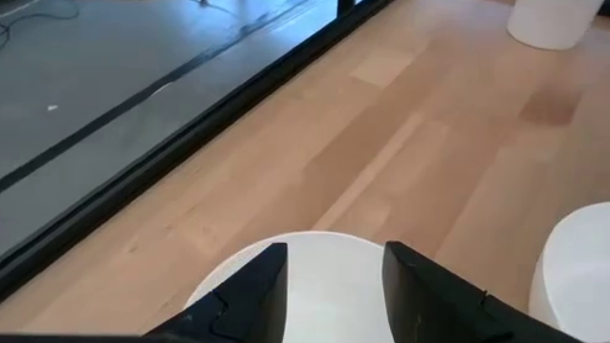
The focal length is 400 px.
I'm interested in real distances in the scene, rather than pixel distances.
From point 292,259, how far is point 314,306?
4.1cm

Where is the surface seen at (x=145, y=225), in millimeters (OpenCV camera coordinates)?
(-136, 46, 335)

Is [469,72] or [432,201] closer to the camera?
[432,201]

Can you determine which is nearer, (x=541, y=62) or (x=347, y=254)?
(x=347, y=254)

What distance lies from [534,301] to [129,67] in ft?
7.411

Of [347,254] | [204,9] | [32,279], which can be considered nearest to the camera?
[347,254]

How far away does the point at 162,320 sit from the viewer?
0.277m

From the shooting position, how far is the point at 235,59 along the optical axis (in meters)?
2.191

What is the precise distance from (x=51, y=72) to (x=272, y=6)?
4.434 feet

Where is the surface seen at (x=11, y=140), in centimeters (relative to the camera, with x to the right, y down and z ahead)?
(-127.7, -13.7, 171.7)

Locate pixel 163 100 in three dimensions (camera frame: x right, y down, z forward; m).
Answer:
(-0.679, -0.339, 1.925)

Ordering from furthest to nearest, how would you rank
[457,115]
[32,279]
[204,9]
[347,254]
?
[204,9] > [457,115] > [32,279] > [347,254]

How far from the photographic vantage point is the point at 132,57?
220.2 centimetres

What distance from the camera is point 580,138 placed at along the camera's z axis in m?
0.416

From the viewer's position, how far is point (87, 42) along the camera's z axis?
7.549ft

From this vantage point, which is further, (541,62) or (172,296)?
(541,62)

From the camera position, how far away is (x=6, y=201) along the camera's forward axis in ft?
4.804

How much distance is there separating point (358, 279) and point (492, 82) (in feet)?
1.115

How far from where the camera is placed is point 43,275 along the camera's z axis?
11.81 inches

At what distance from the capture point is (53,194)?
4.913 feet

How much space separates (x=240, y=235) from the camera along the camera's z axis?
0.329 m

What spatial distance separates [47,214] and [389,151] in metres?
1.459

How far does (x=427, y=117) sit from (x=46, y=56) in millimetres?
2423
